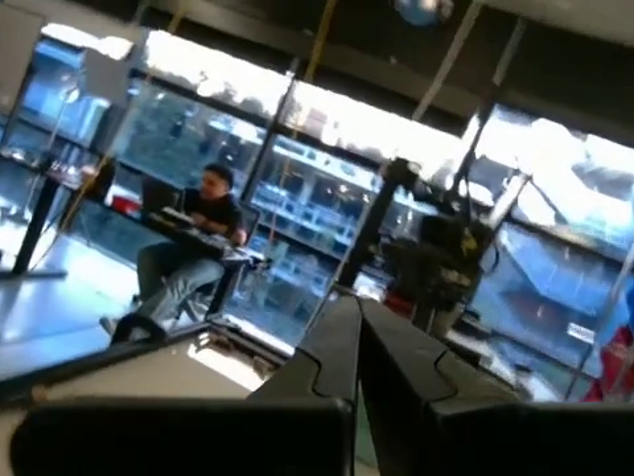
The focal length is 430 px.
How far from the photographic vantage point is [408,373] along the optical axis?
6.7 centimetres

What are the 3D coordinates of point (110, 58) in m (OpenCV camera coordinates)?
(-1.690, -1.462, 3.455)

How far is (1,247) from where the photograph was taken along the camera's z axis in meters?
3.02

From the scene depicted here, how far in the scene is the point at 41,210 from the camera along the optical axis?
3.10m

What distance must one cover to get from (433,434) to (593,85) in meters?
3.27

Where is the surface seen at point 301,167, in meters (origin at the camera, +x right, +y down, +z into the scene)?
(-0.121, -0.554, 3.370)

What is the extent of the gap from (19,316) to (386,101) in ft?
9.05

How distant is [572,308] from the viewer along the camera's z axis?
307.3cm

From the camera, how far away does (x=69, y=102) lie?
11.478 feet

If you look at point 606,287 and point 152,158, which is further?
point 152,158

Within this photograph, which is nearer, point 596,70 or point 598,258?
point 596,70

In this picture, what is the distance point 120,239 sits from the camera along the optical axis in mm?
3635

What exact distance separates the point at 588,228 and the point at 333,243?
1.81 metres

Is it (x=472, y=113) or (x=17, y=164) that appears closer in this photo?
(x=472, y=113)

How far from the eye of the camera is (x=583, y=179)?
2.95 metres

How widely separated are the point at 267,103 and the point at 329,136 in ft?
1.85

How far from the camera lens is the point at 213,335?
80.5 cm

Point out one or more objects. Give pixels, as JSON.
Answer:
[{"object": "person", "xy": [186, 251]}]
